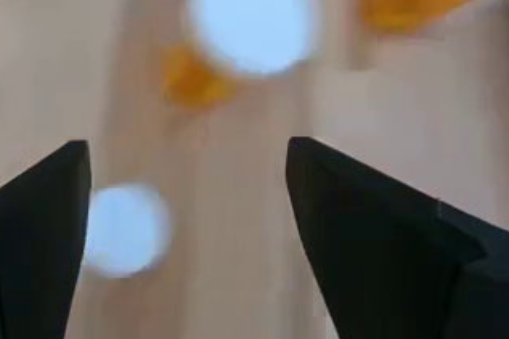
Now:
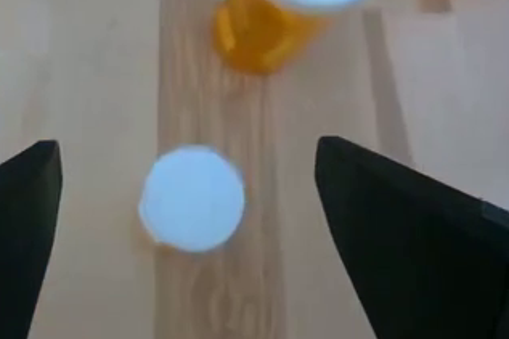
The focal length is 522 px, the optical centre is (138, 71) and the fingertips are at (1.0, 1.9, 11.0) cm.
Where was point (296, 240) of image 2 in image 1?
[205, 266]
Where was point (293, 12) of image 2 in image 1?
[230, 73]
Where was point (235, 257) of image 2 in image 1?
[150, 280]
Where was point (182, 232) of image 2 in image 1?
[108, 260]
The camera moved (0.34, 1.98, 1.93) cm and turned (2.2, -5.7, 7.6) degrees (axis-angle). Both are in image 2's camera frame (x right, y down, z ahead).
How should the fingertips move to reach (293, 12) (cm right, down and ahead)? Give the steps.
In image 1: (230, 73)
Lens distortion: small
Corrected for the turn = (230, 73) rotated by (-2.2, 5.7, -7.6) degrees = (285, 77)
Parallax in y = 77 - 12 = 65 px
Pixels from centre = 77 - 71 = 6 px
Depth = (focal length * move down - pixels from centre * move ahead) / parallax = (522 * 1.98 - 6 * 1.93) / 65 = (1033.56 - 11.58) / 65 = 1021.98 / 65 = 15.7 cm
Right of the camera = (x - centre x) * depth / focal length = (293 - 138) * 15.7 / 522 = 4.7 cm
Down from the camera = (y - centre y) * depth / focal length = (12 - 71) * 15.7 / 522 = -1.8 cm
From the fingertips = (right, down, depth) - fingertips = (4.7, -1.8, 15.7) - (1.0, 1.9, 11.0) = (3.7, -3.7, 4.7) cm
Is that point where the fingertips would close? no
